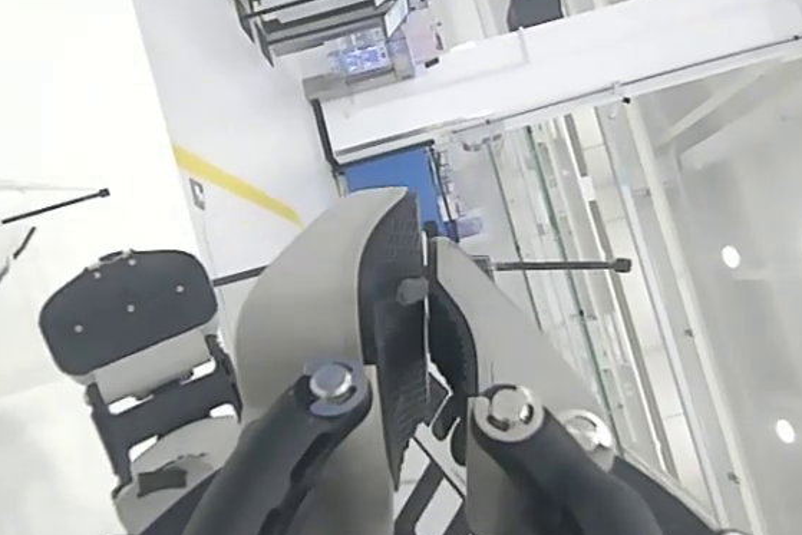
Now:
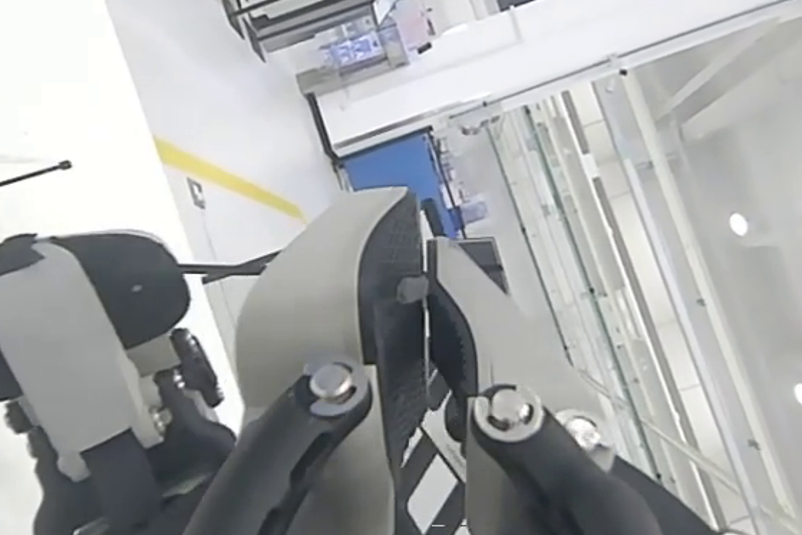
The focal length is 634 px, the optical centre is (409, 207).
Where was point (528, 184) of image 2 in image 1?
[525, 203]
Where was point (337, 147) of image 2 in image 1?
[339, 153]
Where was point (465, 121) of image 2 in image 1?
[467, 137]
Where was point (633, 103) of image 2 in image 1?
[634, 131]
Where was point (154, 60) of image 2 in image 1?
[165, 60]
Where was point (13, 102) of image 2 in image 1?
[50, 119]
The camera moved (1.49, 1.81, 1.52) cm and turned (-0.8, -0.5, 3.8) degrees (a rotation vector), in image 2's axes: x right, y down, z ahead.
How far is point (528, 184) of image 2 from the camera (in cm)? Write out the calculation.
In image 1: (525, 203)
Lens distortion: small
Without the rotation = (525, 203) rotated by (0.8, 0.5, -3.8) degrees = (530, 186)
Shift in x = 530 − 528 = 2 px, too small to triangulate
Depth ≈ 449.8 cm
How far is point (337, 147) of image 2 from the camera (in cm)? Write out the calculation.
In image 1: (339, 153)
Lens distortion: small
Without the rotation = (339, 153) rotated by (0.8, 0.5, -3.8) degrees = (341, 149)
Shift in x = 341 − 337 = 4 px, too small to triangulate
Depth ≈ 336.7 cm
